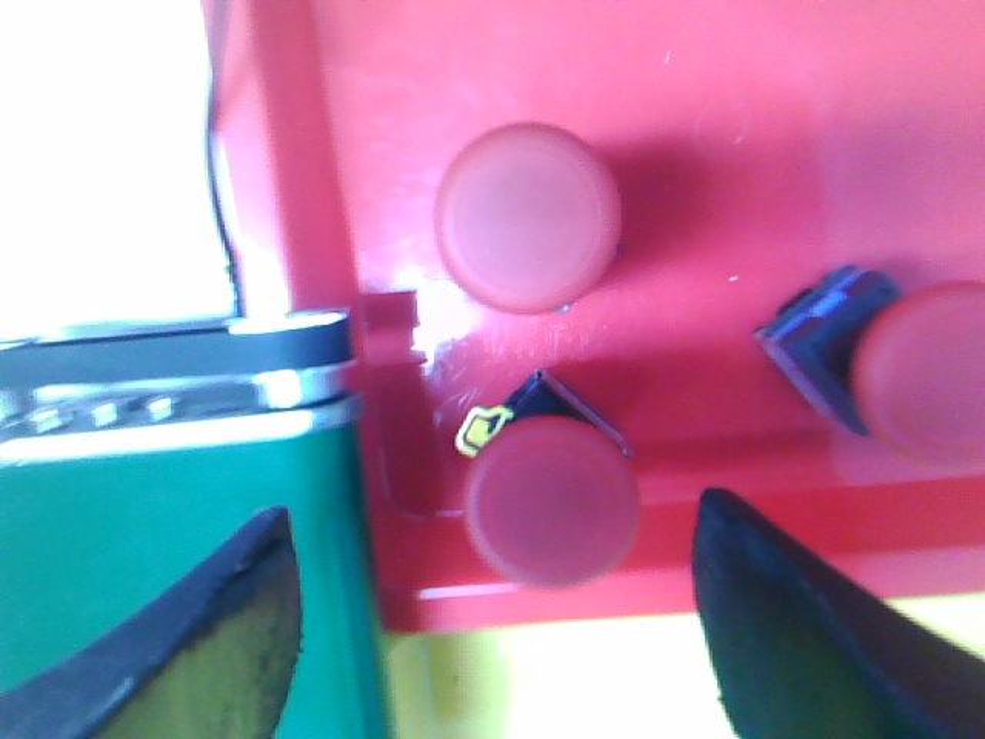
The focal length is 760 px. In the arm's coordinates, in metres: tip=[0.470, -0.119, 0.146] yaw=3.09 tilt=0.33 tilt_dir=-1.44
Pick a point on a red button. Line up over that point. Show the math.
Red button: pixel (551, 504)
Going straight down, the gripper lands at: (517, 495)
Error right in the image ≈ 0.008 m
Error up in the image ≈ -0.002 m
Image right, in the arm's axes = (cos(yaw), sin(yaw)) = (cos(3.09), sin(3.09)) = (-0.999, 0.052)
Image up, in the arm's axes = (-sin(yaw), cos(yaw)) = (-0.052, -0.999)
Move = error right × image right + error up × image up = 0.008 × (-0.999, 0.052) + (-0.002) × (-0.052, -0.999) = (-0.008, 0.002) m
Target = tip + move = (0.470, -0.119) + (-0.008, 0.002) = (0.462, -0.117) m
Length of the move = √((-0.008)² + 0.002²) = 0.008 m
Lined up already (within 0.02 m)? 0.008 < 0.02, so yes
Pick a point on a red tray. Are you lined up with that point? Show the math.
Red tray: pixel (785, 142)
Going straight down, the gripper lands at: (517, 495)
Error right in the image ≈ 0.076 m
Error up in the image ≈ 0.087 m
Image right, in the arm's axes = (cos(yaw), sin(yaw)) = (cos(3.09), sin(3.09)) = (-0.999, 0.052)
Image up, in the arm's axes = (-sin(yaw), cos(yaw)) = (-0.052, -0.999)
Move = error right × image right + error up × image up = 0.076 × (-0.999, 0.052) + 0.087 × (-0.052, -0.999) = (-0.080, -0.083) m
Target = tip + move = (0.470, -0.119) + (-0.080, -0.083) = (0.390, -0.202) m
Length of the move = √((-0.080)² + (-0.083)²) = 0.115 m
Lined up (within 0.02 m)? 0.115 ≥ 0.02, so no
